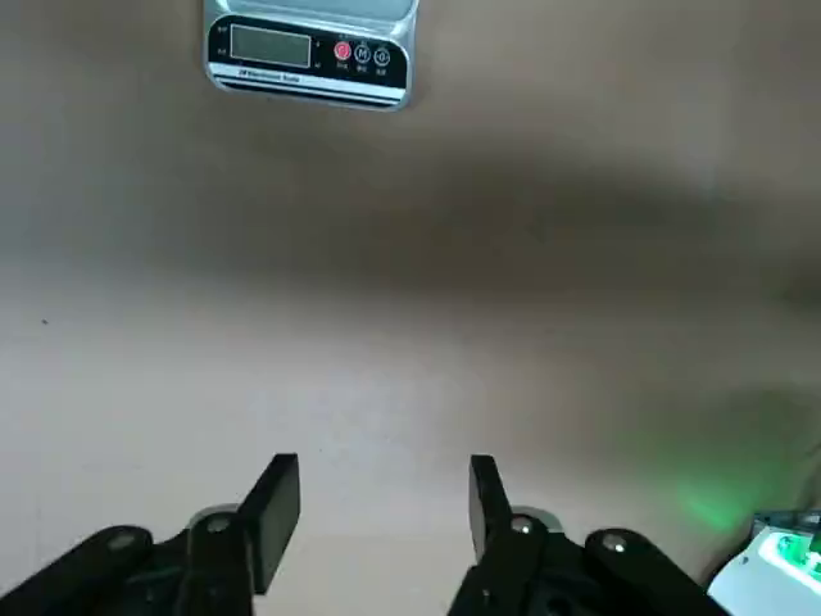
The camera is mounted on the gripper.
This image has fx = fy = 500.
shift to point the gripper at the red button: left by 1.8 in, up by 8.6 in
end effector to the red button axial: 9.2 in
